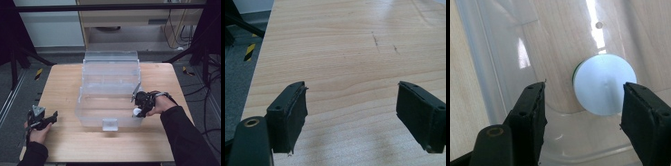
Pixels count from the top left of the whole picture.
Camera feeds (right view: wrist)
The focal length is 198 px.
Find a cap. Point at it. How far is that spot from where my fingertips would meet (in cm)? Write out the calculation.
Where the fingertips would meet: pixel (582, 96), depth ≈ 11.2 cm
Cap: pixel (602, 83), depth ≈ 11.0 cm
Forward = object depth - fingertip depth = 11.0 - 11.2 = -0.2 cm
Right of the fingertips ≈ 1.1 cm
Down from the fingertips ≈ -0.8 cm
Total distance = sqrt(forward^2 + right^2 + down^2) = sqrt((-0.2)^2 + 1.1^2 + (-0.8)^2) = 1.4 cm
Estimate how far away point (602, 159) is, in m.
0.189
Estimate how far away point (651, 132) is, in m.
0.074
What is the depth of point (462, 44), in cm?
18.1
